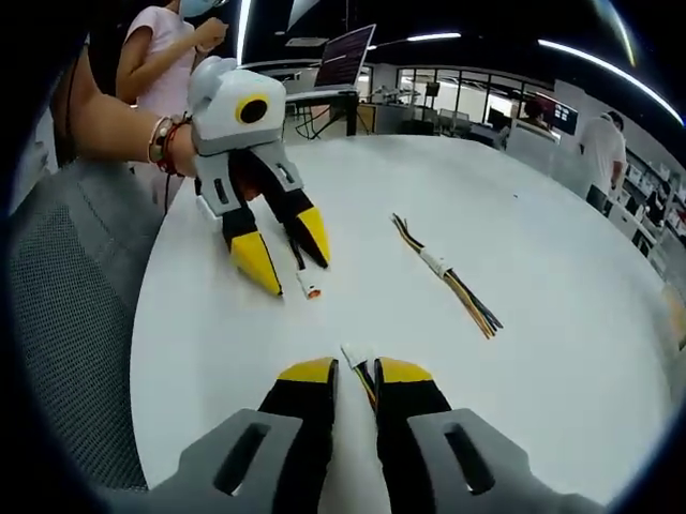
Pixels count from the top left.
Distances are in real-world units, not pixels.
spatial distance the spot at pixel (x=430, y=192) to the spot at pixel (x=471, y=326) = 23.5 centimeters
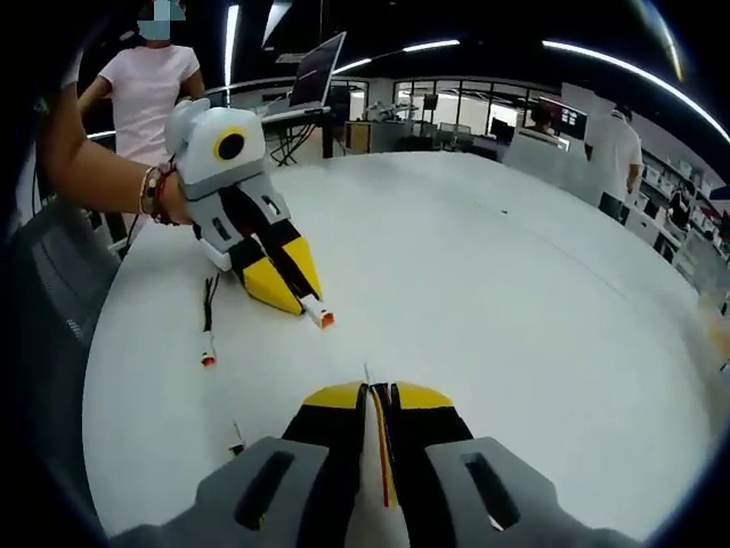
spatial distance the spot at pixel (x=305, y=180) to the spot at pixel (x=351, y=405) = 45.9 centimeters
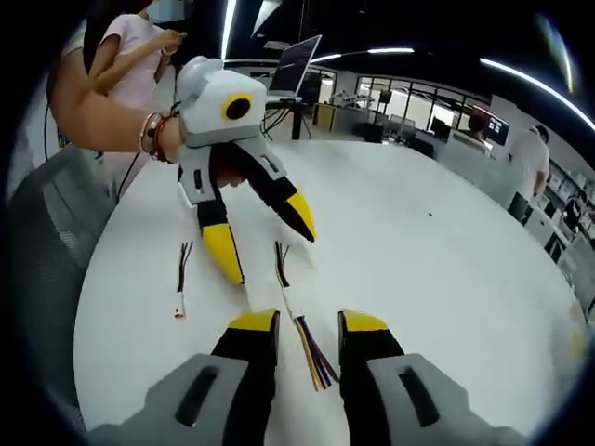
spatial distance the spot at pixel (x=363, y=110) to the spot at pixel (x=360, y=148) = 404.9 centimeters
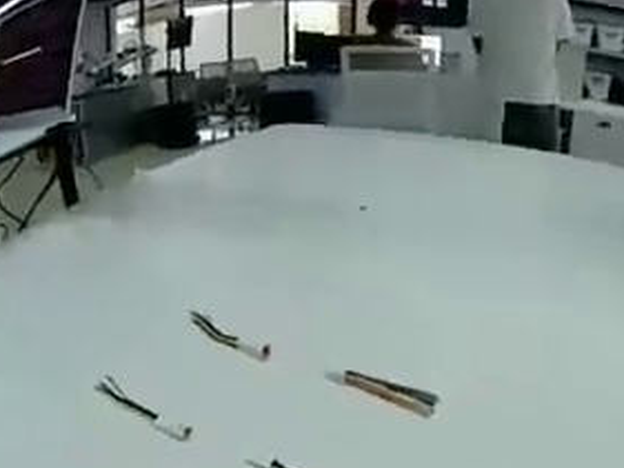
spatial distance the spot at pixel (x=554, y=25) to the spot at pixel (x=480, y=134) = 163.8 centimeters
